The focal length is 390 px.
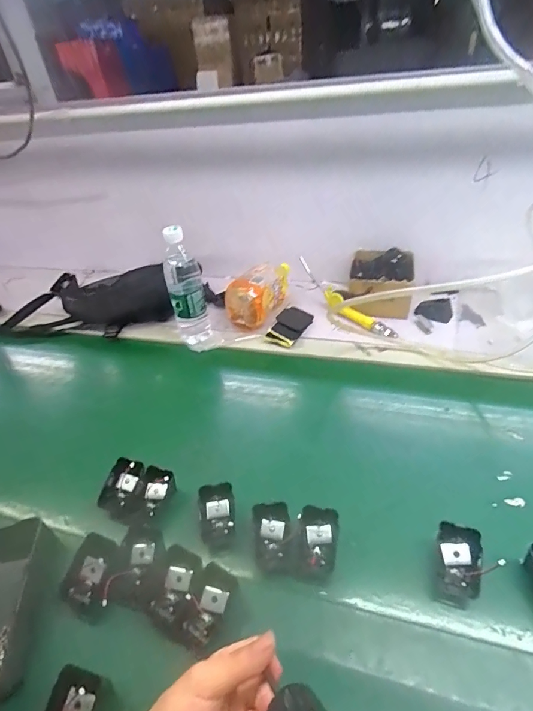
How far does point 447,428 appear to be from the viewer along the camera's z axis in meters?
0.597

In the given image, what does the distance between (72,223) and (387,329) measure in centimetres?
82.0

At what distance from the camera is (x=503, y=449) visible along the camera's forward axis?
53.6cm

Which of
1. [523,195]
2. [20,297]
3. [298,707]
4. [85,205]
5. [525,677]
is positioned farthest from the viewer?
[20,297]

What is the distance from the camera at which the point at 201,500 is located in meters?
0.483

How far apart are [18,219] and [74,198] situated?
0.594ft

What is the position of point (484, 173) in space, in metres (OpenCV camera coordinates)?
(0.411, -0.342, 0.725)

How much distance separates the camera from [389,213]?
2.795ft

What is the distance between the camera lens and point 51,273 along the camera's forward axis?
1134 millimetres

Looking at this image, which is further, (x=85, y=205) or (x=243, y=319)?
(x=85, y=205)

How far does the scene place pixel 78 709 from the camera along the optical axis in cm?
34.8

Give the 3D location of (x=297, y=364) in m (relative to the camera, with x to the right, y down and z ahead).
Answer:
(0.059, 0.018, 0.731)

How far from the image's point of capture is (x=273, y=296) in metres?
0.816

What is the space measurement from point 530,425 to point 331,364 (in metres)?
0.316

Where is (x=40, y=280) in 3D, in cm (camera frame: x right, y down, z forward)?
(-67.6, -22.3, 115.1)

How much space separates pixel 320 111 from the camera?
27.91 inches

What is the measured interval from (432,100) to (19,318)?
0.947 m

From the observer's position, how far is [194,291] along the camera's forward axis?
0.738 metres

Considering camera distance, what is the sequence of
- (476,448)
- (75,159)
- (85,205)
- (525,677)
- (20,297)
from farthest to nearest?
(20,297)
(85,205)
(75,159)
(476,448)
(525,677)

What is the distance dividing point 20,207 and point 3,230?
9.1 centimetres

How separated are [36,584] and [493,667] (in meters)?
0.476

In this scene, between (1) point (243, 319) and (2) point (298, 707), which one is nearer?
(2) point (298, 707)

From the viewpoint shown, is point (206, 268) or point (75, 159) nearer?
point (75, 159)
